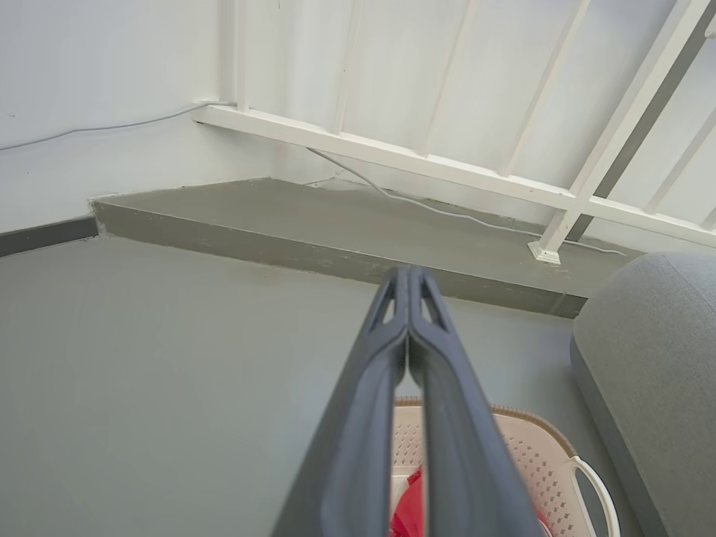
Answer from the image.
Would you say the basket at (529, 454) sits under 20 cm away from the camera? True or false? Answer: False
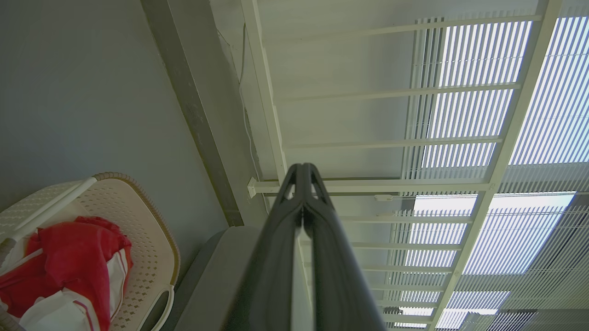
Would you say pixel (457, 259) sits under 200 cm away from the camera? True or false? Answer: True
